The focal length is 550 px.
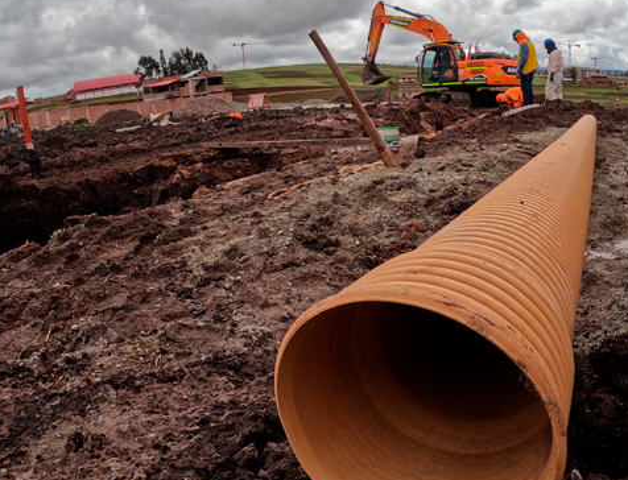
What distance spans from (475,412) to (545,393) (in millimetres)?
1076

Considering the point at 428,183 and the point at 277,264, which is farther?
the point at 428,183

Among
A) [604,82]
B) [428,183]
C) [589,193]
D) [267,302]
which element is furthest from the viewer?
[604,82]

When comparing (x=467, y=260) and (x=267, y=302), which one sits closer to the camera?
(x=467, y=260)

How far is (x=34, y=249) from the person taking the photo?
22.3 ft

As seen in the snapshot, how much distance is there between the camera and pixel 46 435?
10.00 feet

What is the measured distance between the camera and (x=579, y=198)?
15.0 feet

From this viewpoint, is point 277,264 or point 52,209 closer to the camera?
point 277,264

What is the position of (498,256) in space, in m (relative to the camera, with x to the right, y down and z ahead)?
(0.72, 0.06, 2.11)

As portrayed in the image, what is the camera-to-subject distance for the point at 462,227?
271 cm

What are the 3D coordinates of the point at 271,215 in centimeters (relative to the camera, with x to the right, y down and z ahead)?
(-52, -29, 677)

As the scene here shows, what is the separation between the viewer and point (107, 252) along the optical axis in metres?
6.34

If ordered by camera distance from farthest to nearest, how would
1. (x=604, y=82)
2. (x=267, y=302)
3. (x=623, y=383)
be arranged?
(x=604, y=82) > (x=267, y=302) > (x=623, y=383)

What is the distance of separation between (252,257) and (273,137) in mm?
8331

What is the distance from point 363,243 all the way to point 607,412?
3.34 meters

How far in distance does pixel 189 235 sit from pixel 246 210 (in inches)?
37.9

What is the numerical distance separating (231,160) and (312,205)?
5.06 m

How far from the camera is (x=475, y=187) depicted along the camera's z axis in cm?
705

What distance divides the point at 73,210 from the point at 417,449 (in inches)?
378

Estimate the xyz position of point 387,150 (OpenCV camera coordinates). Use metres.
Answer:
(1.17, -1.41, 8.79)

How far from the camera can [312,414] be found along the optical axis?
2294 millimetres

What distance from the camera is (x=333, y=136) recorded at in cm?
1410

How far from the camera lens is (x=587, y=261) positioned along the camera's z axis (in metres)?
5.26
